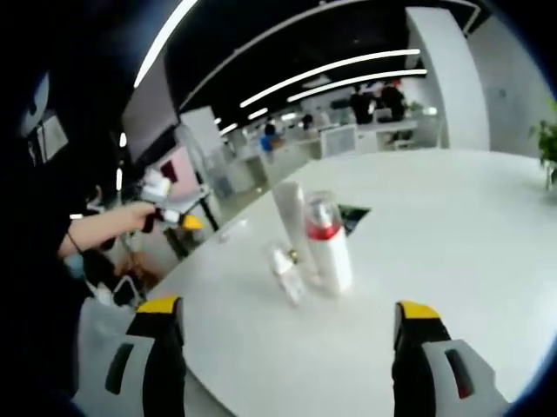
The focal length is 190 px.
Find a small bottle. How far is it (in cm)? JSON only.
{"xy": [325, 234], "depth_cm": 21.6}
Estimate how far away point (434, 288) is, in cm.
19.9
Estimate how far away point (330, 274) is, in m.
0.245
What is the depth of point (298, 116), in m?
4.283
